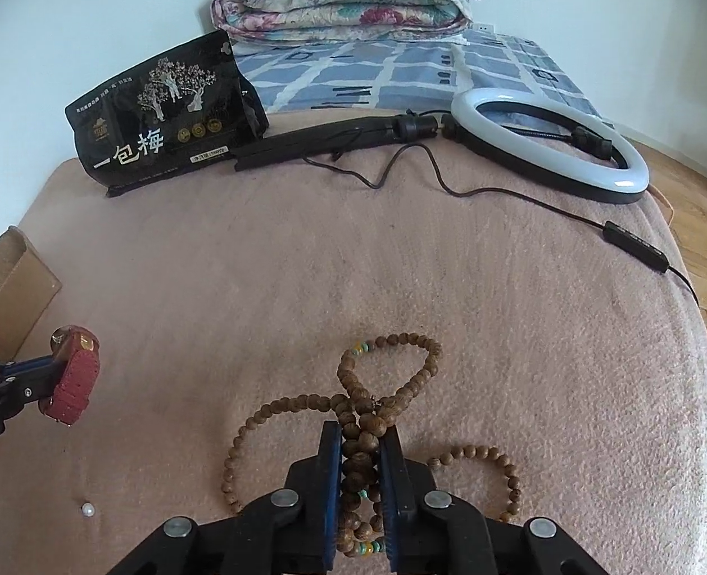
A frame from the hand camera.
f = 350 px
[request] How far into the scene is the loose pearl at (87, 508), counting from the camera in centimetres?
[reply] The depth is 13 cm.
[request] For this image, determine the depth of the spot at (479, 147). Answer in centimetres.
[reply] 31 cm from the camera.
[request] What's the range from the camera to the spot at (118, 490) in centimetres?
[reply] It's about 15 cm away.
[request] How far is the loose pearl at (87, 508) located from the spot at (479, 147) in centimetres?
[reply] Best guess: 44 cm.
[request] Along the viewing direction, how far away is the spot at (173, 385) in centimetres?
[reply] Somewhere near 19 cm.
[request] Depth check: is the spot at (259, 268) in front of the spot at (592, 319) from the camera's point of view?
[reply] no
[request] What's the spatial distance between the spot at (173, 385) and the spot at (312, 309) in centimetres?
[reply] I'd say 10 cm.
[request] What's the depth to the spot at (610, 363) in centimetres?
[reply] That's 17 cm.
